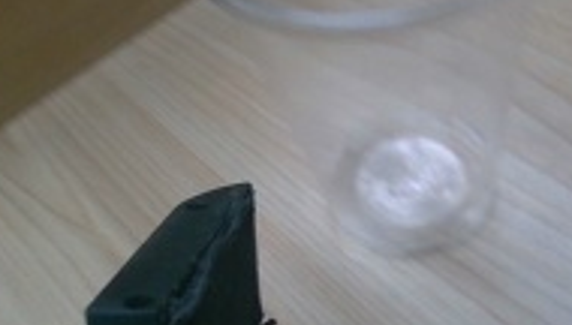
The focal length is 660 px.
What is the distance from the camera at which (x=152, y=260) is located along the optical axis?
0.08 metres

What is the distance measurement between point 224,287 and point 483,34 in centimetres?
6.0

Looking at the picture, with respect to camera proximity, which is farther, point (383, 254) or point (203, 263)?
point (383, 254)

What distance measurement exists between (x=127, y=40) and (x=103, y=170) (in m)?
0.06

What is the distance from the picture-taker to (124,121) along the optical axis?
9.02 inches

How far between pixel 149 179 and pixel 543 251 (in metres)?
0.12

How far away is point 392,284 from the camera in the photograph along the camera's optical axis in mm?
173

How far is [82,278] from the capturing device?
197 millimetres

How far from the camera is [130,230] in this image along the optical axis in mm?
202

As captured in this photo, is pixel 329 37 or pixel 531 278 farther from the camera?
pixel 531 278

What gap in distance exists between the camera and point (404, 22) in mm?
98

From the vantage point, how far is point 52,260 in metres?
0.20

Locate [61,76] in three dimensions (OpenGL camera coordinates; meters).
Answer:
(-0.076, 0.029, -0.243)

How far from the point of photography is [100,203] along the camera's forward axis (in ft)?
0.69

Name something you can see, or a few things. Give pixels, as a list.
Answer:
- cup (407, 179)

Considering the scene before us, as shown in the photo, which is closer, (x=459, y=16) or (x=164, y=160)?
(x=459, y=16)

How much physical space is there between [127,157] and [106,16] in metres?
0.06

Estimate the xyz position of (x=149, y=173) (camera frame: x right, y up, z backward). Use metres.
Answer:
(-0.041, -0.003, -0.214)
